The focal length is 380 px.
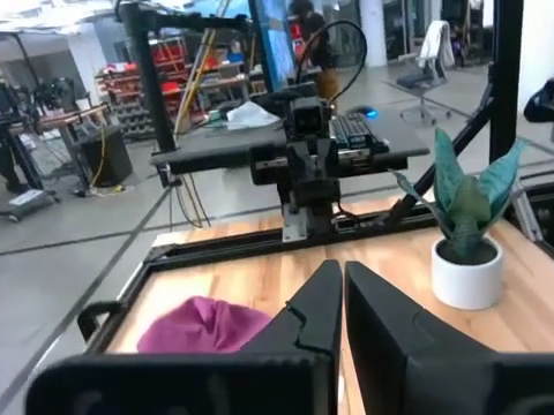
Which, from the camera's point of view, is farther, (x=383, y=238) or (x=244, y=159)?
(x=244, y=159)

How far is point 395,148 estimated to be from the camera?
1024 mm

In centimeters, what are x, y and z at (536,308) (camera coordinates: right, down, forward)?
(35.7, 13.9, 48.1)

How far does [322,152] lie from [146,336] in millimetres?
372

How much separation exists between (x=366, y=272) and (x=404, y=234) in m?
0.678

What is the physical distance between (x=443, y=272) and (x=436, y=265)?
0.014 m

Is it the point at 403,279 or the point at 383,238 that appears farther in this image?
the point at 383,238

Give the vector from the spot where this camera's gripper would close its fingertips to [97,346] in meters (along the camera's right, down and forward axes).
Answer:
(-0.296, 0.196, 0.490)

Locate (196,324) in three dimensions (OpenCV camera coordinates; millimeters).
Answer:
(-117, 174, 564)

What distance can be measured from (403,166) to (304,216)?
1.263 ft

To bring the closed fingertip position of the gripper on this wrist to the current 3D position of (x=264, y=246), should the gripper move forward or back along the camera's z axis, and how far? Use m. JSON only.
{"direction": "forward", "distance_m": 0.663}

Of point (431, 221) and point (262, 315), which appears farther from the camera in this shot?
point (431, 221)

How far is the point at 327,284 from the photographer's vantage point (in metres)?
0.086

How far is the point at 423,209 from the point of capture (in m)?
0.774

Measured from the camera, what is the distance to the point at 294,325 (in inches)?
2.64

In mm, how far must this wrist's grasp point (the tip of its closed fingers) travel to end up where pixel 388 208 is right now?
789

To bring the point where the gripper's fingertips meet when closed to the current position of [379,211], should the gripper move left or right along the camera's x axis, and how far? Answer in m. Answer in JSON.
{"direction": "right", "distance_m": 0.205}

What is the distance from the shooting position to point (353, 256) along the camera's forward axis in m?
0.697

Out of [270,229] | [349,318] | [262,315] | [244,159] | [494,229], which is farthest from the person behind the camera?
[244,159]

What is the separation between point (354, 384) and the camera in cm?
44.3

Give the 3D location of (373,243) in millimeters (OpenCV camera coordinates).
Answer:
(191, 72, 722)

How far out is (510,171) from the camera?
0.474 meters

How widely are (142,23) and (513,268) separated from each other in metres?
1.014

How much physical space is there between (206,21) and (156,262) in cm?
74.7

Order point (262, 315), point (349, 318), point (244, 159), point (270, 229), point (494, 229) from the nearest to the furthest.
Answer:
point (349, 318)
point (262, 315)
point (494, 229)
point (270, 229)
point (244, 159)

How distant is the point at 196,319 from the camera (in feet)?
1.868

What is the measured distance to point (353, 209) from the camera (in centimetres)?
88.4
